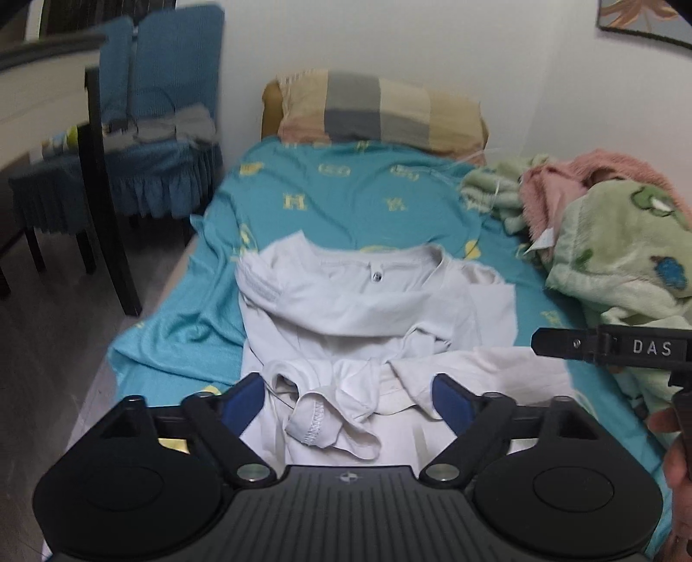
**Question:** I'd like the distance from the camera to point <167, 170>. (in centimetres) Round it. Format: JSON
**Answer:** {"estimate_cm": 77}

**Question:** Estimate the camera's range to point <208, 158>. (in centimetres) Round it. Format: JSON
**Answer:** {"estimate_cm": 91}

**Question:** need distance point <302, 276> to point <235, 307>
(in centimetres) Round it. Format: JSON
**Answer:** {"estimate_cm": 8}

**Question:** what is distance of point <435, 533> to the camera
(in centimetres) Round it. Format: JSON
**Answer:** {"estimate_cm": 4}

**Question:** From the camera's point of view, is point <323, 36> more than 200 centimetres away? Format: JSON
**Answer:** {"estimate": false}

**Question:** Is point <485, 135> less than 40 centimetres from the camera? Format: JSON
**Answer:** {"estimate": false}

